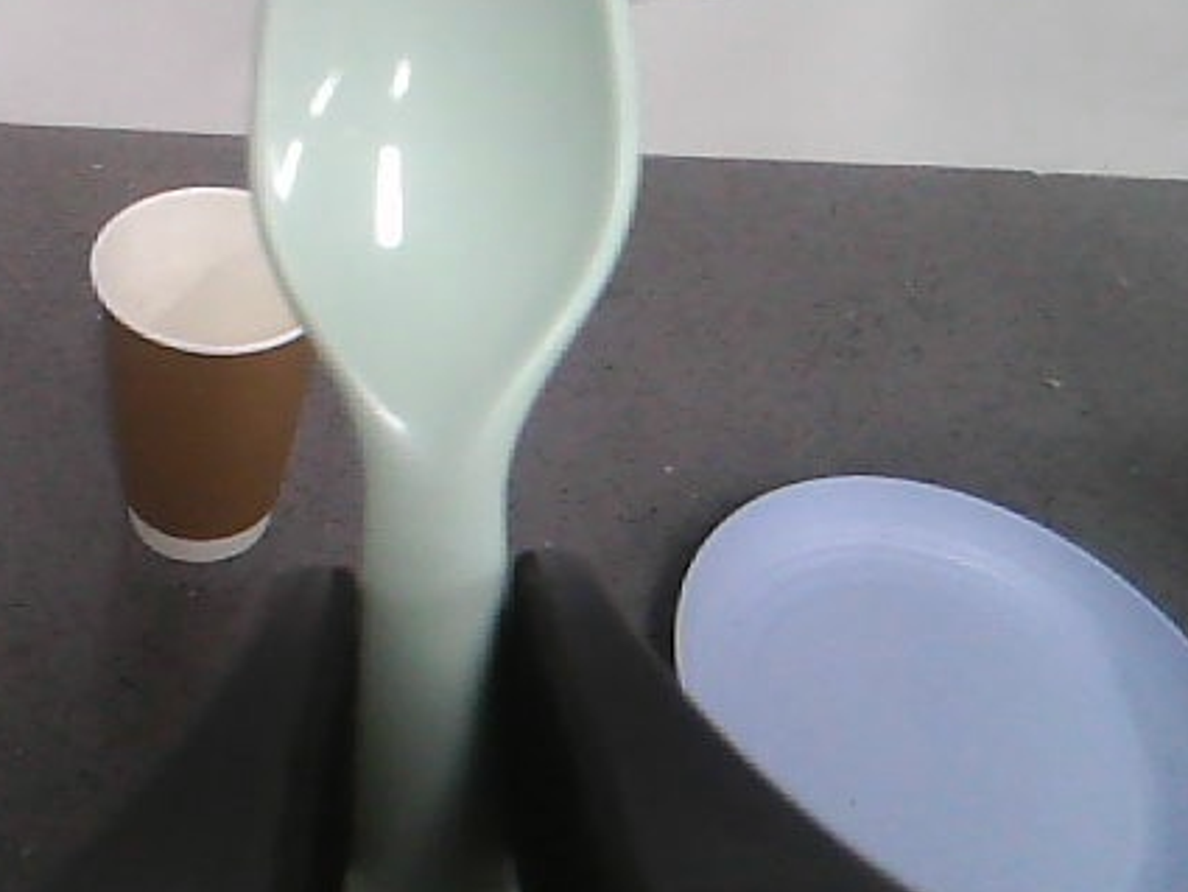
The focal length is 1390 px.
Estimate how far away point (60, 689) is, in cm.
49.7
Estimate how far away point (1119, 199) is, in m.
0.88
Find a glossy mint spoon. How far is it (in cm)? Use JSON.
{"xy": [445, 93], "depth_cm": 13.4}
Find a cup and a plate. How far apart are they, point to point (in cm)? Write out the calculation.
Cup: at (211, 359), depth ≈ 46.1 cm
Plate: at (974, 703), depth ≈ 54.9 cm
Difference across the image ≈ 31.6 cm
Depth difference = 54.9 - 46.1 = 8.8 cm
Total distance = √(difference across the image² + depth difference²) = √(31.6² + 8.8²) = 32.8 cm
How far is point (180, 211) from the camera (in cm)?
51.6
